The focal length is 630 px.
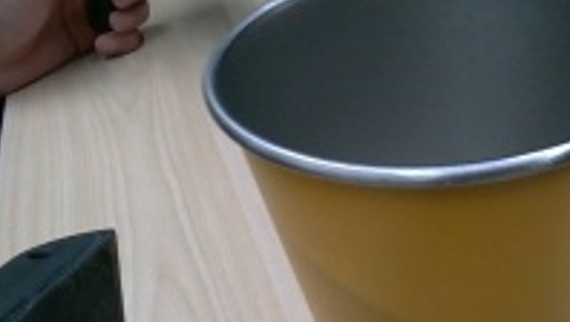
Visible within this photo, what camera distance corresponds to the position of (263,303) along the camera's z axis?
0.728 feet

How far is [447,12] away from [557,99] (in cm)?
3.4

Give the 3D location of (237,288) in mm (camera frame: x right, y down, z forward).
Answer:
(-17, 47, 231)

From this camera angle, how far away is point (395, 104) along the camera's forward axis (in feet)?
0.53

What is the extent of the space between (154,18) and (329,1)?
33.6 centimetres

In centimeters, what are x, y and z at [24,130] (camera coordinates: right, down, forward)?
(-13.9, -1.5, 35.9)

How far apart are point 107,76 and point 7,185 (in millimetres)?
107

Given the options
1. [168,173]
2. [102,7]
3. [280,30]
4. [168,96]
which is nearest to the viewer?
[280,30]

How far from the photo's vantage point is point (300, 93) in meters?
0.15

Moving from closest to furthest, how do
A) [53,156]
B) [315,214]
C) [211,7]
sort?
[315,214]
[53,156]
[211,7]

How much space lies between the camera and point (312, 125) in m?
0.15

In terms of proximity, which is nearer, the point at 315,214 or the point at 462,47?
the point at 315,214

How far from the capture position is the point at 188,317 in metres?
0.22

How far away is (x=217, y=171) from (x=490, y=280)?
207 mm

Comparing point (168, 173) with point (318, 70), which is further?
point (168, 173)

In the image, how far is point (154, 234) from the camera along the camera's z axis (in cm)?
26.6

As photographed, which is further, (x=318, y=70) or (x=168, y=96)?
(x=168, y=96)

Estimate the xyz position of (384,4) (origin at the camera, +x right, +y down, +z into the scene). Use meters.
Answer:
(0.024, -0.038, 0.152)

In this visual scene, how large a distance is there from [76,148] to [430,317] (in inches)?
10.40

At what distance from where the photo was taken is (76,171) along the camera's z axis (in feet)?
1.04

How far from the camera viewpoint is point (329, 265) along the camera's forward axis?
0.11 meters

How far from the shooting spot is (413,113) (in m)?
0.16
